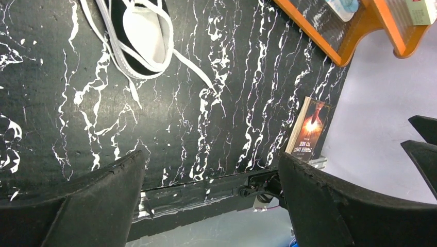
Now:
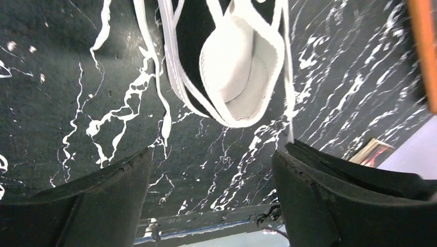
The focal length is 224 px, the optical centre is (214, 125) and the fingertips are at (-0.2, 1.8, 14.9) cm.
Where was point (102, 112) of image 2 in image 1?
[82, 84]
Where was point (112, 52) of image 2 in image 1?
[82, 40]
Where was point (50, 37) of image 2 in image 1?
[44, 34]
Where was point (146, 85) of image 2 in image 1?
[108, 61]
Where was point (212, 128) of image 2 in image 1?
[164, 93]
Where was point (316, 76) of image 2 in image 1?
[227, 45]
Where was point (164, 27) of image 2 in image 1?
[104, 19]
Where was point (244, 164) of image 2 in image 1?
[202, 127]
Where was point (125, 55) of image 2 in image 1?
[90, 42]
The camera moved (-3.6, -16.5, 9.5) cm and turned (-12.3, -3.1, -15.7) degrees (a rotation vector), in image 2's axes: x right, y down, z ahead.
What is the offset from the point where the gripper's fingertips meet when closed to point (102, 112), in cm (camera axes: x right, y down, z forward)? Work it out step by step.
Match in image 1: (82, 84)
Lens distortion: small
With the camera's turn undone = (82, 84) rotated by (12.3, 3.1, 15.7) degrees = (111, -2)
Parallax in y = -2 - 112 = -114 px
Pixels from centre = -2 - 125 = -127 px
Depth = (focal length * move down - pixels from centre * move ahead) / parallax = (224 * (-16.5) - (-127) * 9.5) / (-114) = (-3696 - (-1206.5)) / (-114) = -2489.5 / (-114) = 21.8 cm
Right of the camera = (x - centre x) * depth / focal length = (102 - 214) * 21.8 / 224 = -10.9 cm
Down from the camera = (y - centre y) * depth / focal length = (112 - 125) * 21.8 / 224 = -1.3 cm
From the fingertips = (right, down, depth) - fingertips = (-10.9, -1.3, 21.8) - (-0.2, 1.8, 14.9) = (-10.7, -3.1, 6.9) cm
Would the fingertips close on that exact spot? no
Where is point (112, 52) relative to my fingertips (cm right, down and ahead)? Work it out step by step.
Match in image 1: (82, 40)
Lens distortion: small
With the camera's turn undone = (82, 40) rotated by (12.3, 3.1, 15.7) degrees = (119, -53)
Parallax in y = -53 - 52 = -105 px
Pixels from centre = -53 - 125 = -178 px
Depth = (focal length * move down - pixels from centre * move ahead) / parallax = (224 * (-16.5) - (-178) * 9.5) / (-105) = (-3696 - (-1691)) / (-105) = -2005 / (-105) = 19.1 cm
Right of the camera ~ -8.8 cm
Down from the camera ~ -6.4 cm
From the fingertips = (right, down, depth) - fingertips = (-8.8, -6.4, 19.1) - (-0.2, 1.8, 14.9) = (-8.6, -8.2, 4.2) cm
Would the fingertips close on that exact spot? no
